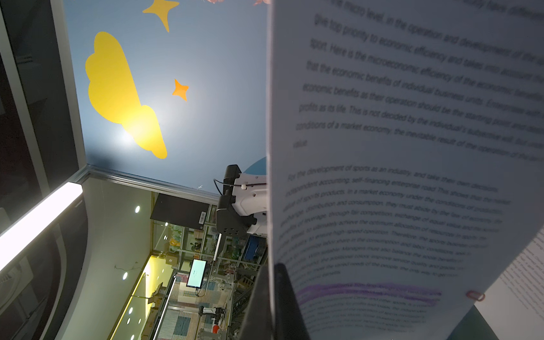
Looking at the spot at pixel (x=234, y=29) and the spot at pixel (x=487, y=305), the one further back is the spot at pixel (x=234, y=29).
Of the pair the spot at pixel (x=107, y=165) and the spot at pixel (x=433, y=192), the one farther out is the spot at pixel (x=107, y=165).
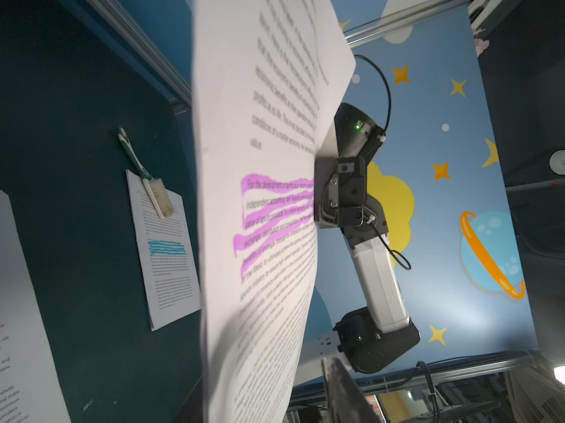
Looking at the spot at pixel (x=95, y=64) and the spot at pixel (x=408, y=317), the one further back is the spot at pixel (x=95, y=64).
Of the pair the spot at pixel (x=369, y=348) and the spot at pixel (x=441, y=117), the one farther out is the spot at pixel (x=441, y=117).
